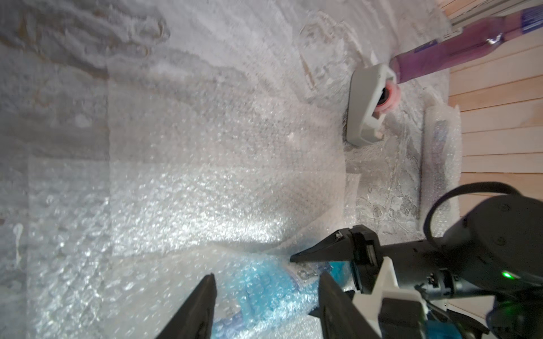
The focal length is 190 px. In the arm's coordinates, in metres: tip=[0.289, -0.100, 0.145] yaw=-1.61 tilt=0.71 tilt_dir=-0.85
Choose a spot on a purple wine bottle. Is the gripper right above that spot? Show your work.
Purple wine bottle: at (474, 40)
Spot straight below the gripper: (203, 223)
Gap right in the picture ~ 0.370 m
Gap up in the picture ~ 0.239 m
Picture right, in the arm's axes = (cos(yaw), sin(yaw)) = (cos(-1.61), sin(-1.61)) = (-0.039, -0.999)
Picture up, in the arm's axes = (-sin(yaw), cos(yaw)) = (0.999, -0.039)
Move = gap right * picture right + gap up * picture up = 0.370 * (-0.039, -0.999) + 0.239 * (0.999, -0.039) = (0.224, -0.379) m
Goal = tip + move = (0.289, -0.100) + (0.224, -0.379) = (0.513, -0.479) m
Distance to move = sqrt(0.224**2 + (-0.379)**2) = 0.440 m
Lined up (within 0.02 m)? 0.440 >= 0.02, so no
